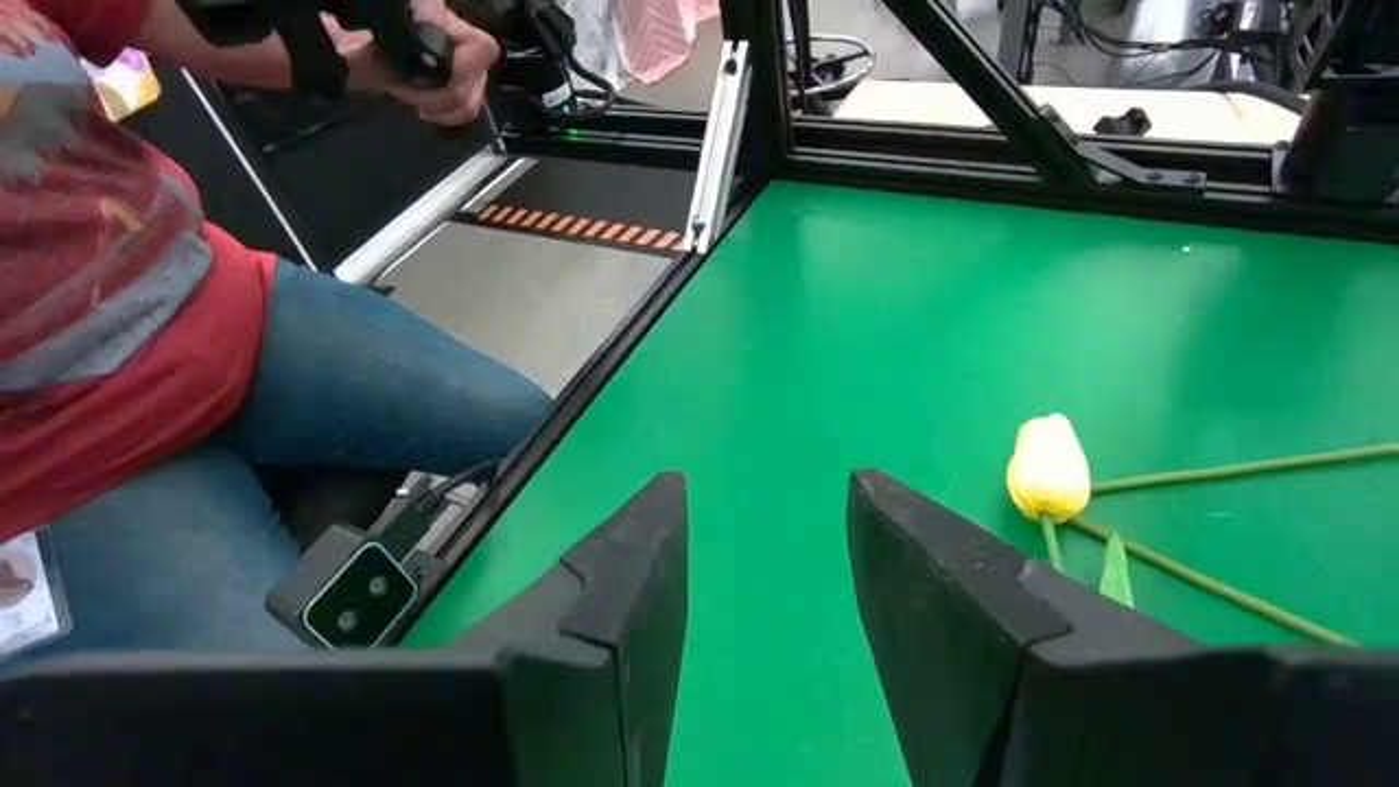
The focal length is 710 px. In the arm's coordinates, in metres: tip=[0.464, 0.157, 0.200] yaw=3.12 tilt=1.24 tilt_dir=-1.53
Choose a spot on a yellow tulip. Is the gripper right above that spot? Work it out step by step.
Yellow tulip: pixel (1048, 464)
Where the gripper would land: below the image
Error right in the image ≈ 0.110 m
Error up in the image ≈ 0.133 m
Image right, in the arm's axes = (cos(yaw), sin(yaw)) = (cos(3.12), sin(3.12)) = (-1.000, 0.022)
Image up, in the arm's axes = (-sin(yaw), cos(yaw)) = (-0.022, -1.000)
Move = error right × image right + error up × image up = 0.110 × (-1.000, 0.022) + 0.133 × (-0.022, -1.000) = (-0.113, -0.131) m
Target = tip + move = (0.464, 0.157) + (-0.113, -0.131) = (0.351, 0.026) m
Distance to move = √((-0.113)² + (-0.131)²) = 0.173 m
Lined up (within 0.02 m)? 0.173 ≥ 0.02, so no
